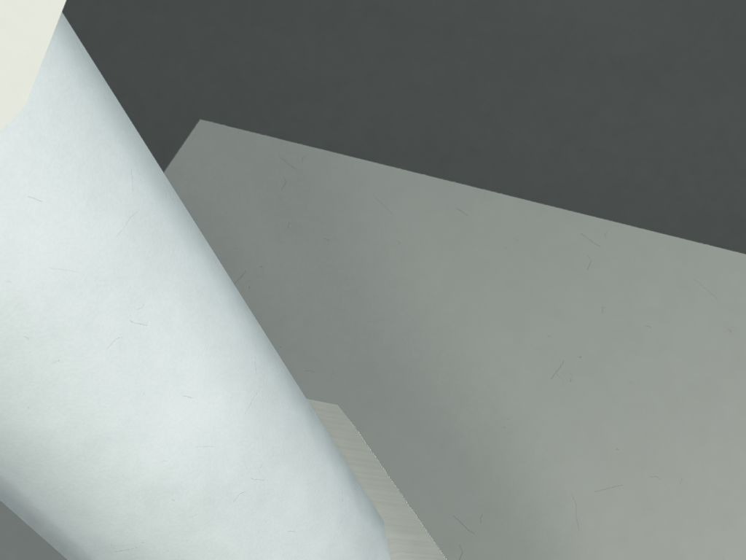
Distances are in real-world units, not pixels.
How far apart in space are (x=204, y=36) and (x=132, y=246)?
1.61m

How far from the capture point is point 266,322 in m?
0.79

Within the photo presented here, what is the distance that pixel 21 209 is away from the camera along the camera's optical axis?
27.6 cm

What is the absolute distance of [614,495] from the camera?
70.1 cm

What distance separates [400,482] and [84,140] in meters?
0.46

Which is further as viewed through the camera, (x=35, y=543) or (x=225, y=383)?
(x=35, y=543)

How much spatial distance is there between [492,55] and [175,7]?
0.44m

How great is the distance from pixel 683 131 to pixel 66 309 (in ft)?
4.78

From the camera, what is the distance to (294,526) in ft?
1.34

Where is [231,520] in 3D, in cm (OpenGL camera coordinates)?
(-3.8, -6.4, -38.1)

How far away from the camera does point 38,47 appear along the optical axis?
0.748ft

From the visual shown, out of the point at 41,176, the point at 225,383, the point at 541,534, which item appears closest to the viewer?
the point at 41,176

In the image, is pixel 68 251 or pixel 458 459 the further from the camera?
pixel 458 459

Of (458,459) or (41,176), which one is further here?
(458,459)

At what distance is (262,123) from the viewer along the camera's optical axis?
177.1 cm

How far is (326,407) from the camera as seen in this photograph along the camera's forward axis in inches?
21.43

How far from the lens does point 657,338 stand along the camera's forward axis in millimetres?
755

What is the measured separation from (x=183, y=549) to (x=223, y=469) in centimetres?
2.9

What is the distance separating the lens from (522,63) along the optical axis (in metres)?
1.78

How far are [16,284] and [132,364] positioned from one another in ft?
0.15

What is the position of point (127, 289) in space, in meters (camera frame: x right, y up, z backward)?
(-0.053, -0.002, -0.309)

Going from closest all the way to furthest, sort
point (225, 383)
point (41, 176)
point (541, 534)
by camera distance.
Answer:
point (41, 176) < point (225, 383) < point (541, 534)

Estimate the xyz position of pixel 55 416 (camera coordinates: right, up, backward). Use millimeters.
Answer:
(-70, -30, -318)
